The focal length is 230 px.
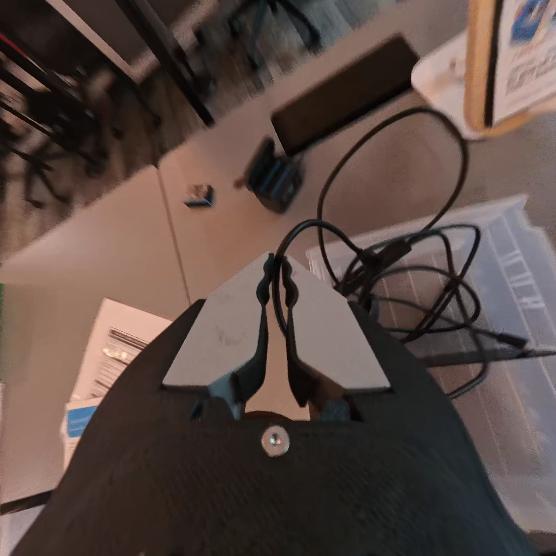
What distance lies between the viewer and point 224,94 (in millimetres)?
1576

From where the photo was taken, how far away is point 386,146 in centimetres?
37.3

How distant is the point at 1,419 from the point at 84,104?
236.1cm

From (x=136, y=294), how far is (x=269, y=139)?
395 mm

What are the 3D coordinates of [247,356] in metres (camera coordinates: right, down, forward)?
(-0.010, 0.024, 0.072)

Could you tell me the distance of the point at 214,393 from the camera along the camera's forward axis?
0.064 m

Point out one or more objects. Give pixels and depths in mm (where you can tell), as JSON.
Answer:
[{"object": "thin black USB cable", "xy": [324, 193]}, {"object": "clear plastic bin", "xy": [496, 301]}, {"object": "long black box", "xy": [343, 93], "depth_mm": 415}, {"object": "small dark adapter", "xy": [200, 195], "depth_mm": 460}, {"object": "white box", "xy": [120, 337], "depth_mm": 474}]

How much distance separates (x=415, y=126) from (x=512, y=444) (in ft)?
1.434

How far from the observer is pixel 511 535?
4.1 centimetres

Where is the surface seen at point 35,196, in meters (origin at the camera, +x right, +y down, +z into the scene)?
(-2.191, -0.738, 2.105)

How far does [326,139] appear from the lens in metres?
0.410

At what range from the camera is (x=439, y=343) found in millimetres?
302

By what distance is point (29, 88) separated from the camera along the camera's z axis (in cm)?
178.7

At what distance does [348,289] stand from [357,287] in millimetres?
14

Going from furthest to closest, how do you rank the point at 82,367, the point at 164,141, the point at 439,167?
the point at 164,141 → the point at 82,367 → the point at 439,167

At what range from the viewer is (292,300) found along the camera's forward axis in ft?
0.346

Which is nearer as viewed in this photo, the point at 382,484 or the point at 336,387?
the point at 382,484

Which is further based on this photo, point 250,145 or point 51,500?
point 250,145
